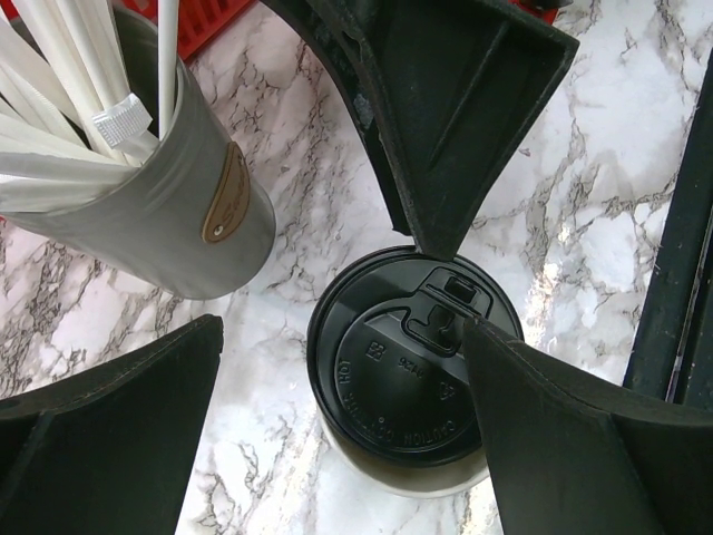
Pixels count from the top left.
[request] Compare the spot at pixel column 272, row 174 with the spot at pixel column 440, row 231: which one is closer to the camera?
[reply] the spot at pixel column 440, row 231
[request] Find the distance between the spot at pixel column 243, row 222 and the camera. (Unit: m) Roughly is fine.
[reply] ~0.26 metres
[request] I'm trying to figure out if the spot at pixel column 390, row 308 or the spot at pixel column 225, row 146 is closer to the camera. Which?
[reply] the spot at pixel column 390, row 308
